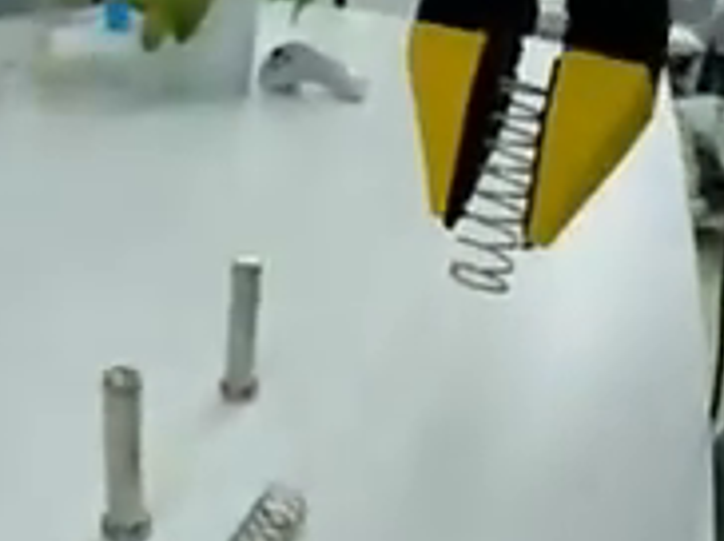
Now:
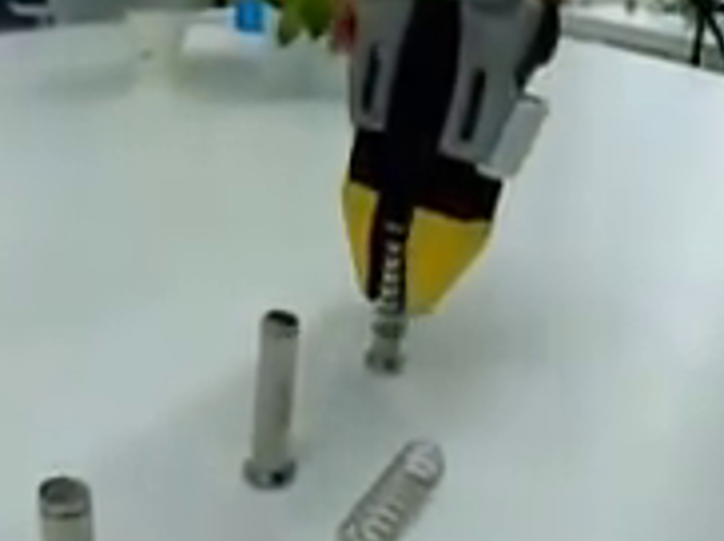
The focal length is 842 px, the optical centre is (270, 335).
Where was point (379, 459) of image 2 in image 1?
[238, 506]
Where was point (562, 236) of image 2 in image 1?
[425, 246]
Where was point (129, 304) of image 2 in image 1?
out of view
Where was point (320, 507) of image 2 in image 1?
out of view
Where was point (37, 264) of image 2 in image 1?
out of view
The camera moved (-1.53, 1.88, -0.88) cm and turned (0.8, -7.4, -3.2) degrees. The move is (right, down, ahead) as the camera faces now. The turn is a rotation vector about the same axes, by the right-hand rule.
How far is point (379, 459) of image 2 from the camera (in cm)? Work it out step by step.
Same point in image 1: (238, 506)
Lens distortion: small
Without the rotation = (238, 506) rotated by (-0.8, 7.4, 3.2) degrees = (337, 520)
Shift in y = 520 - 459 = 61 px
Pixels from centre = 520 - 335 = 185 px
Depth = (focal length * move down - pixels from centre * move ahead) / shift = (842 * 1.88 - 185 * (-0.88)) / 61 = (1582.96 - (-162.8)) / 61 = 1745.76 / 61 = 28.6 cm
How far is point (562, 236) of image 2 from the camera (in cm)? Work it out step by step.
Same point in image 1: (425, 246)
Lens distortion: too large to triangulate
Depth ≈ 51.6 cm
